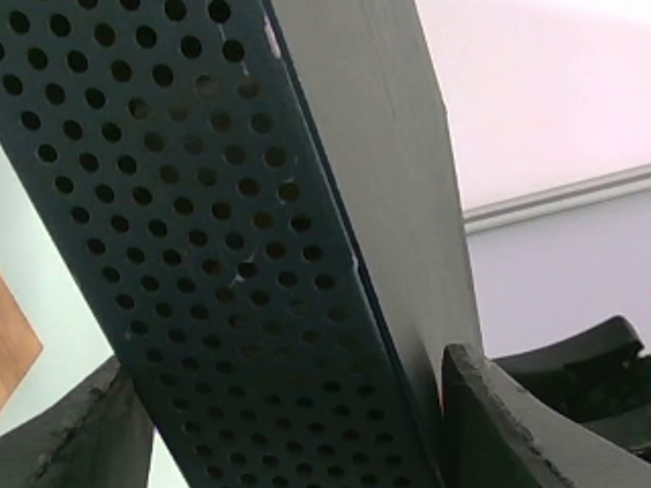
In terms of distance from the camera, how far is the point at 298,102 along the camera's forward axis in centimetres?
10.3

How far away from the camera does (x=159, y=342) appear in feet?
0.403

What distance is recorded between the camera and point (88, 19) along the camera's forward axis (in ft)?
0.328

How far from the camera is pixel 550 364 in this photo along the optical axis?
1.308 ft

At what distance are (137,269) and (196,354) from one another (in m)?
0.017

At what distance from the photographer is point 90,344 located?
60.6 centimetres

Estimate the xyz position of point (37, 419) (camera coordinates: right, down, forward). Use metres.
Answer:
(-0.039, 0.024, 0.105)

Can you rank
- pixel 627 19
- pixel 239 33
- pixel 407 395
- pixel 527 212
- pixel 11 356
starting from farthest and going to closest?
pixel 527 212 → pixel 627 19 → pixel 11 356 → pixel 407 395 → pixel 239 33

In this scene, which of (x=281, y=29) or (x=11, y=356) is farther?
(x=11, y=356)

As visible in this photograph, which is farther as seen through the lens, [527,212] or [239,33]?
[527,212]

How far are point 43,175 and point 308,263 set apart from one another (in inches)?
1.54

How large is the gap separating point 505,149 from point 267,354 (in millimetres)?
973

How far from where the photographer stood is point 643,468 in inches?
3.41

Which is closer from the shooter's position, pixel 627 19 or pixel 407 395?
pixel 407 395

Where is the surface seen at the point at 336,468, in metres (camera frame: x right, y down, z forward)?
(0.002, 0.038, 0.133)

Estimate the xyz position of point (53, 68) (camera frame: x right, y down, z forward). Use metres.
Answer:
(-0.035, -0.023, 0.103)

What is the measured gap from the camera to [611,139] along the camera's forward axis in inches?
40.89

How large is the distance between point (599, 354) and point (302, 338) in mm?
312

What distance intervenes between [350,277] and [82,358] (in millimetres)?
515

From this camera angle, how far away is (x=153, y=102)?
0.104 metres

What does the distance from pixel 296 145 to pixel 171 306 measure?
33mm

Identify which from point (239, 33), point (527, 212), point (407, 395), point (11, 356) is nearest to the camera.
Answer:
point (239, 33)

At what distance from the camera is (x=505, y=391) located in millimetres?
116
